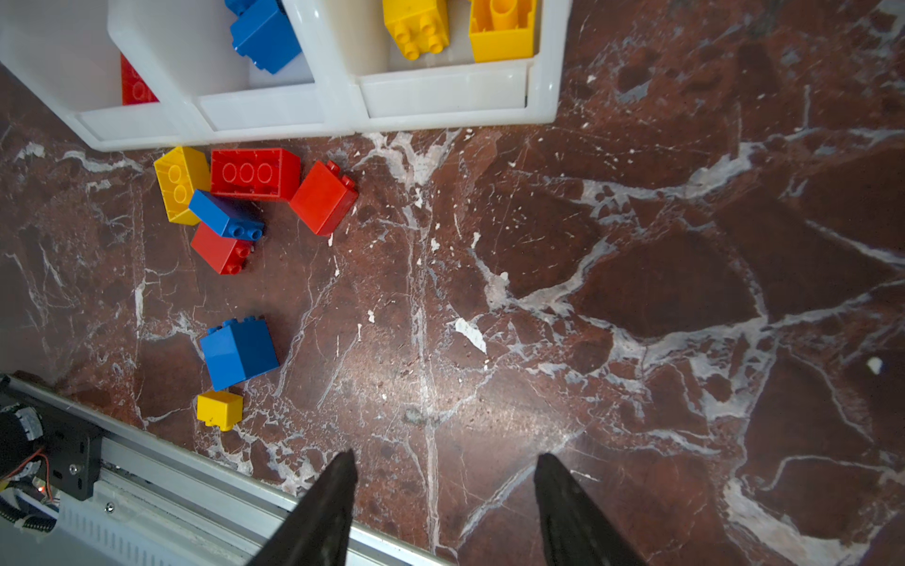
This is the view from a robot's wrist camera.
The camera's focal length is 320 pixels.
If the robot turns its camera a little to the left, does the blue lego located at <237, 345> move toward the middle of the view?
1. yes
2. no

1.

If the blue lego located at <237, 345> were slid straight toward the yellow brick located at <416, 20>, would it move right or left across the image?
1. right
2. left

1.

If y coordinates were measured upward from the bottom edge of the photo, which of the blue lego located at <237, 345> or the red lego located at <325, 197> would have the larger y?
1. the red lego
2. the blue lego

1.

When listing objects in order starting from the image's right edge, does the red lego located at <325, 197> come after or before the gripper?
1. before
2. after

2.

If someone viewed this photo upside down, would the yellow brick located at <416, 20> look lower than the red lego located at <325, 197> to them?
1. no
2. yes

2.

